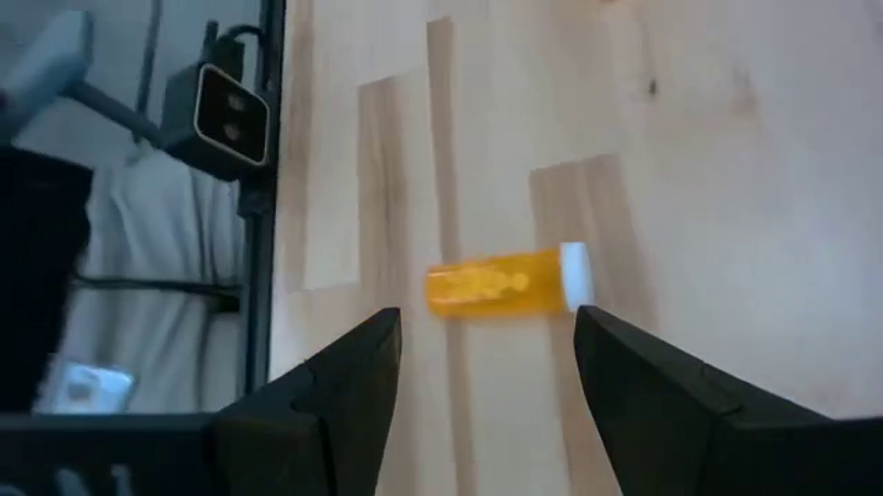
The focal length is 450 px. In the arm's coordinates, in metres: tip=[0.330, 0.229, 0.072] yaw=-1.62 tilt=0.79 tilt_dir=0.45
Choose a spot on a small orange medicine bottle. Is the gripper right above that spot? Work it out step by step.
Small orange medicine bottle: pixel (526, 283)
Spot straight below the gripper: (559, 351)
Offset right in the picture ≈ -0.008 m
Offset up in the picture ≈ 0.026 m
Picture right, in the arm's axes = (cos(yaw), sin(yaw)) = (cos(-1.62), sin(-1.62)) = (-0.049, -0.999)
Picture up, in the arm's axes = (-sin(yaw), cos(yaw)) = (0.999, -0.049)
Move = offset right · picture right + offset up · picture up = -0.008 · (-0.049, -0.999) + 0.026 · (0.999, -0.049) = (0.026, 0.007) m
Goal = tip + move = (0.330, 0.229) + (0.026, 0.007) = (0.356, 0.236) m
Length of the move = √(0.026² + 0.007²) = 0.027 m
Lined up (within 0.02 m)? 0.027 ≥ 0.02, so no
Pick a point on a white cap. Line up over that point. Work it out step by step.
White cap: pixel (574, 250)
Spot straight below the gripper: (559, 351)
Offset right in the picture ≈ 0.011 m
Offset up in the picture ≈ 0.037 m
Picture right, in the arm's axes = (cos(yaw), sin(yaw)) = (cos(-1.62), sin(-1.62)) = (-0.049, -0.999)
Picture up, in the arm's axes = (-sin(yaw), cos(yaw)) = (0.999, -0.049)
Move = offset right · picture right + offset up · picture up = 0.011 · (-0.049, -0.999) + 0.037 · (0.999, -0.049) = (0.036, -0.013) m
Goal = tip + move = (0.330, 0.229) + (0.036, -0.013) = (0.366, 0.216) m
Length of the move = √(0.036² + (-0.013)²) = 0.038 m
Already lined up (within 0.02 m)? 0.038 ≥ 0.02, so no
